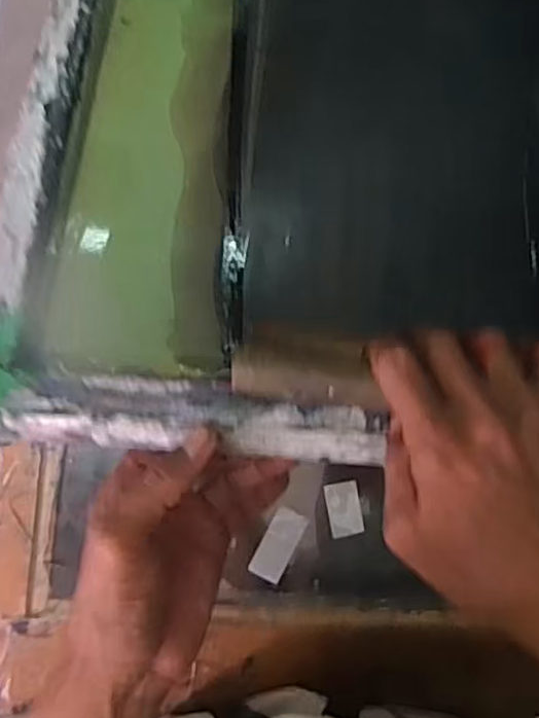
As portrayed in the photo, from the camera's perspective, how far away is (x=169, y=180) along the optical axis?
434mm

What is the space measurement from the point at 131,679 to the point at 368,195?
307mm

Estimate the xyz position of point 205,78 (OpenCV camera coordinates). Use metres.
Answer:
(-0.039, -0.189, 0.461)

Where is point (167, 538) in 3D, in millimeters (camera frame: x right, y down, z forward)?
(-50, 93, 374)

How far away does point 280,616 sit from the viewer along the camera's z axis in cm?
54.5

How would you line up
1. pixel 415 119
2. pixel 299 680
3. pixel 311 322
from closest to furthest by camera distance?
pixel 311 322 → pixel 415 119 → pixel 299 680

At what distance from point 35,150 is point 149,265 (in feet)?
0.285

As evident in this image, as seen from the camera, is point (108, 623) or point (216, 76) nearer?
point (108, 623)

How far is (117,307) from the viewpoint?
0.416m

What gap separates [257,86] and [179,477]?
276mm

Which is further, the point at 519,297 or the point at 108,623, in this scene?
the point at 519,297

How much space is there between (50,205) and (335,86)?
0.676 ft

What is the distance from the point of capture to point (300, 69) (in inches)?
18.37

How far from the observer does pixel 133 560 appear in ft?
1.043

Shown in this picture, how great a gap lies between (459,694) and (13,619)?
0.342m

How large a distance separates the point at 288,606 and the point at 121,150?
358 mm

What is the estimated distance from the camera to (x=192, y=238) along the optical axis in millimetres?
423

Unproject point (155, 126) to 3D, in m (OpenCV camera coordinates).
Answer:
(-0.068, -0.150, 0.446)

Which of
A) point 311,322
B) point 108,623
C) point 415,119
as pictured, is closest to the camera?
point 108,623

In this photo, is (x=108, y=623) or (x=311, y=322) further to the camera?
(x=311, y=322)

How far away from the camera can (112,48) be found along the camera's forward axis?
1.520 feet

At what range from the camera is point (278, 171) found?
1.455 feet

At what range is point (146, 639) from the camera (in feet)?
1.071
